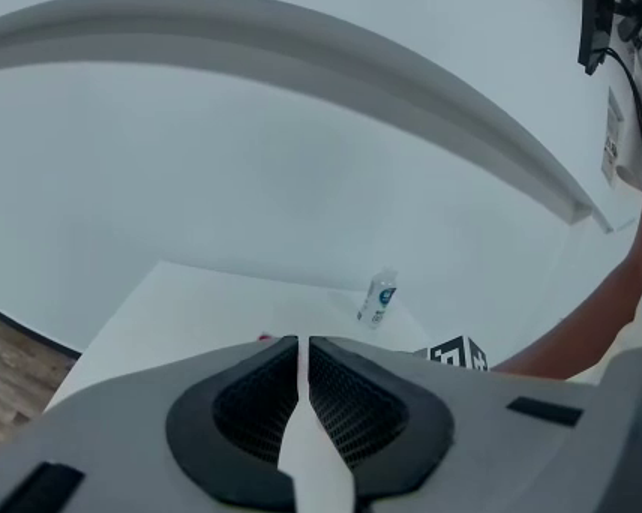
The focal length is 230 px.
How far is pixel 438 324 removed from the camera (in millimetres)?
1017

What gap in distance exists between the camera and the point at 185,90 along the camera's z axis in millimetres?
466

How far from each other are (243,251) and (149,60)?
658 millimetres

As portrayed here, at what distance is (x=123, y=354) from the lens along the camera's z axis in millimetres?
311

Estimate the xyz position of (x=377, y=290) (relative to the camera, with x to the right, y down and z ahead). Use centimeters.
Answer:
(14.5, 8.8, 58.2)

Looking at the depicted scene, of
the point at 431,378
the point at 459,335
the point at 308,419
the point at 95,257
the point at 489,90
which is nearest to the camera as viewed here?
the point at 431,378

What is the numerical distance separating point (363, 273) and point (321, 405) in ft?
2.372

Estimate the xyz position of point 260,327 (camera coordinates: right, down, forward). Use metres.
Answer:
(-0.138, 0.166, 0.505)

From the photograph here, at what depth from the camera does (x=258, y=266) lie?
0.715 meters

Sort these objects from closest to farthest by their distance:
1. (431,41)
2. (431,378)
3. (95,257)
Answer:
(431,378) < (431,41) < (95,257)

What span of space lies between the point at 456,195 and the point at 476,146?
20.9 cm

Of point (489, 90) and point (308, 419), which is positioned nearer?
point (308, 419)

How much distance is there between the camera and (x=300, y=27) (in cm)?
40.9

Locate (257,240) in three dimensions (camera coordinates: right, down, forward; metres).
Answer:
(-0.197, -0.047, 0.682)

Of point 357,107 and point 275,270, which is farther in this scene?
point 275,270

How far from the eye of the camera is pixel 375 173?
67.3 centimetres

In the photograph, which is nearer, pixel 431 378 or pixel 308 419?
pixel 431 378

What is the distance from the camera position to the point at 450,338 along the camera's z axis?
0.281 metres

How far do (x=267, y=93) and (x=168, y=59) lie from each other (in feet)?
1.046

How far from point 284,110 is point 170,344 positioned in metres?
0.638

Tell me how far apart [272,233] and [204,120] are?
15.26 inches

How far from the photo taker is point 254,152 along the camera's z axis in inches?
22.74

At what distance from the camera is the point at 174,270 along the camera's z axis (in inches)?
23.15
